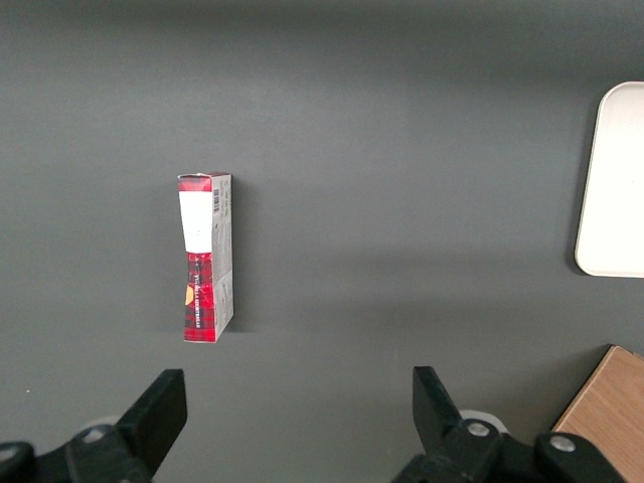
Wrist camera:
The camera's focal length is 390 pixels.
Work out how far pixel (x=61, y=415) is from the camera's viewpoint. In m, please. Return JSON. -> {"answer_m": 0.606}
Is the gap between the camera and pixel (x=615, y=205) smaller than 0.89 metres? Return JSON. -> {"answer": true}
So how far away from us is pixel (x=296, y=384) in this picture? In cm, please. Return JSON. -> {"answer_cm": 59.6}
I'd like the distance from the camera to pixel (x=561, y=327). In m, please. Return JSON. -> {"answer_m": 0.580}
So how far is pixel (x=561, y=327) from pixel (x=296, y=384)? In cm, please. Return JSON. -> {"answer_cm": 40.8}
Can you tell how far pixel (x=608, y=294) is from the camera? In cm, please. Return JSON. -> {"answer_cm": 57.2}
